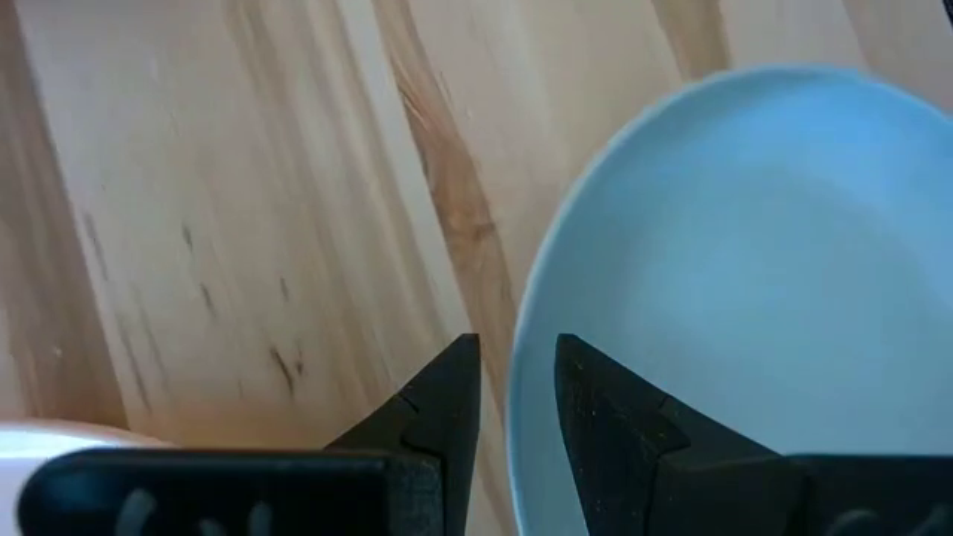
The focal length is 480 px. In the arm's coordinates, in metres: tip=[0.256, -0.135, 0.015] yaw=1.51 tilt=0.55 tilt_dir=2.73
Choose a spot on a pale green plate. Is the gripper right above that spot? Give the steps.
Pale green plate: at (745, 298)
Where the gripper would land: (493, 355)
Error right in the image ≈ 0.085 m
Error up in the image ≈ 0.018 m
Image right, in the arm's axes = (cos(yaw), sin(yaw)) = (cos(1.51), sin(1.51)) = (0.061, 0.998)
Image up, in the arm's axes = (-sin(yaw), cos(yaw)) = (-0.998, 0.061)
Move = error right × image right + error up × image up = 0.085 × (0.061, 0.998) + 0.018 × (-0.998, 0.061) = (-0.013, 0.086) m
New position = tip + move = (0.256, -0.135) + (-0.013, 0.086) = (0.243, -0.049) m
Length of the move = √((-0.013)² + 0.086²) = 0.087 m
Lined up (within 0.02 m)? 0.087 ≥ 0.02, so no
